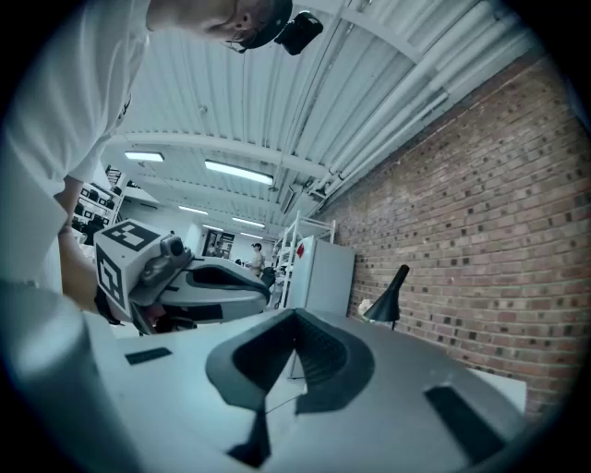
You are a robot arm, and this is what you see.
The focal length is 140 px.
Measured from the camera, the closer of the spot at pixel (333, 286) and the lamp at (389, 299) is the lamp at (389, 299).
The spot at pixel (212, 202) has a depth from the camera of 4.52m.
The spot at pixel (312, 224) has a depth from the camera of 2.12m.
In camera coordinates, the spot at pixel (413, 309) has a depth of 0.75m.
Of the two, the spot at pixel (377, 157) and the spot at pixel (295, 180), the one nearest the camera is the spot at pixel (377, 157).
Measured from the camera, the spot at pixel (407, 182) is 1.05m away.
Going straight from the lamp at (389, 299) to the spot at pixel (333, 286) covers 0.97m.
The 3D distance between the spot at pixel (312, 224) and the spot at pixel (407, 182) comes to 1.37m.
